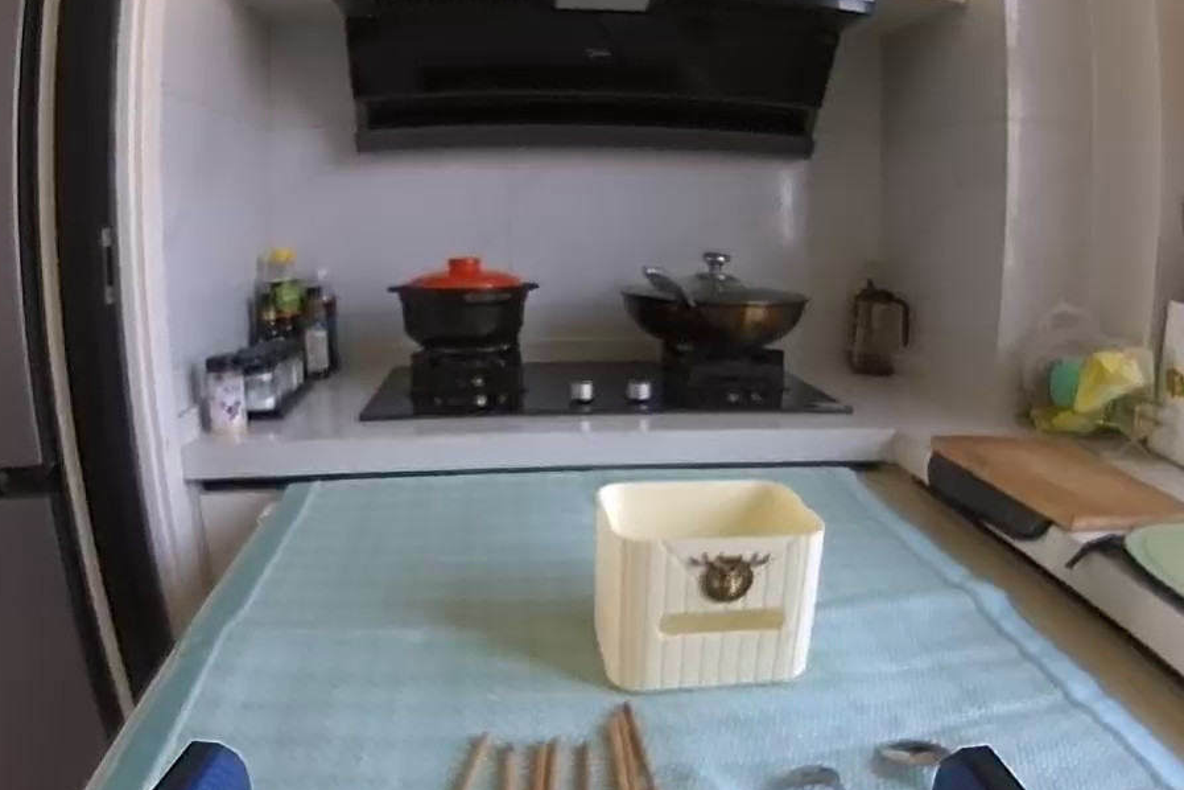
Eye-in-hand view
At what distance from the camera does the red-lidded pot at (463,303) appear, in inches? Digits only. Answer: 49.1
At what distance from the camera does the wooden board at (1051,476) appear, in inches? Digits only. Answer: 33.8
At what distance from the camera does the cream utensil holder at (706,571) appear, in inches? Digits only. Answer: 22.6
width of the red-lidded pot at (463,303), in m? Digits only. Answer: 0.199
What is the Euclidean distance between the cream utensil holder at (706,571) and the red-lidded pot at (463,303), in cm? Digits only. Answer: 82.0
